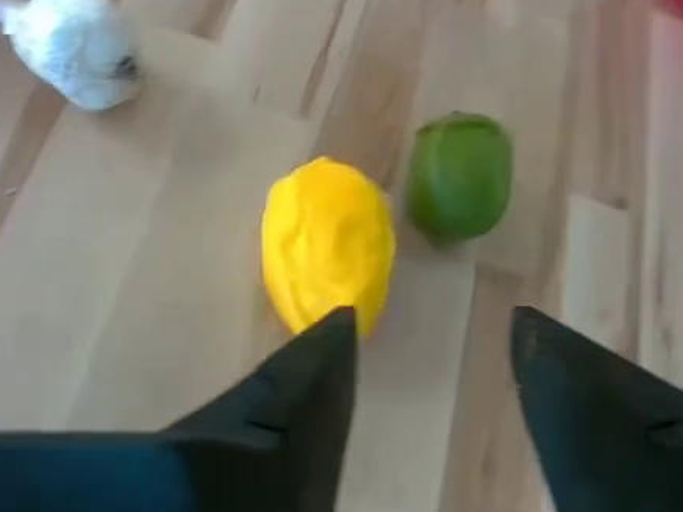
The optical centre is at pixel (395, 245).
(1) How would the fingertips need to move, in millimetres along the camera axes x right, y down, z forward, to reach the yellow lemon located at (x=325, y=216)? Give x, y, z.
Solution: [-33, -28, 57]
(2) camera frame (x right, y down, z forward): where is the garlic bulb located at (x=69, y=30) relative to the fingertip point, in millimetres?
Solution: [-118, -91, 58]
